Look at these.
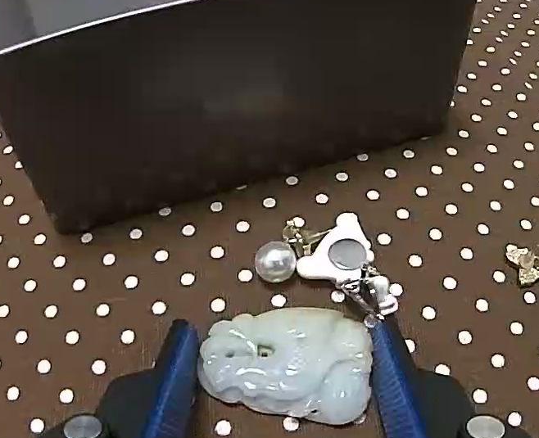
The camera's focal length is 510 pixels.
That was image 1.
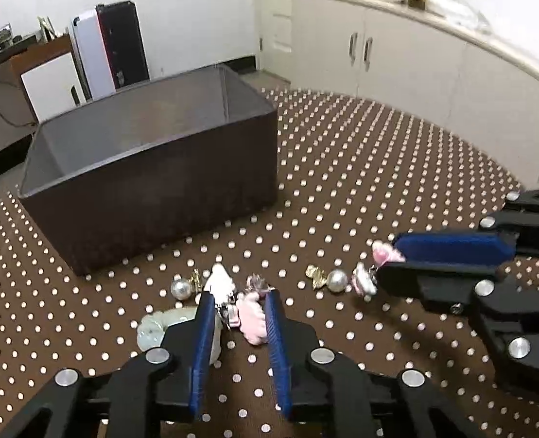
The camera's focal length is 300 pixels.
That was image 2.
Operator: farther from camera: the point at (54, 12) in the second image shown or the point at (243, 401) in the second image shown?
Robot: the point at (54, 12) in the second image shown
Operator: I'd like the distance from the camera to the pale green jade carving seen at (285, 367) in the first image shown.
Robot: 11.6 cm
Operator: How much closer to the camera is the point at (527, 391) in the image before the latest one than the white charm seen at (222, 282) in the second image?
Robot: 3.1 cm
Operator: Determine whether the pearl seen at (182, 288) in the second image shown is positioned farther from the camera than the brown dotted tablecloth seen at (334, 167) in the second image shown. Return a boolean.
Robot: false
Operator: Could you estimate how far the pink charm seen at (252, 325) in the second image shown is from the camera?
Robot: 13.2 cm
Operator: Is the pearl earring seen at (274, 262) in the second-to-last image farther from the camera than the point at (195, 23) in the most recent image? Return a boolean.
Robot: false
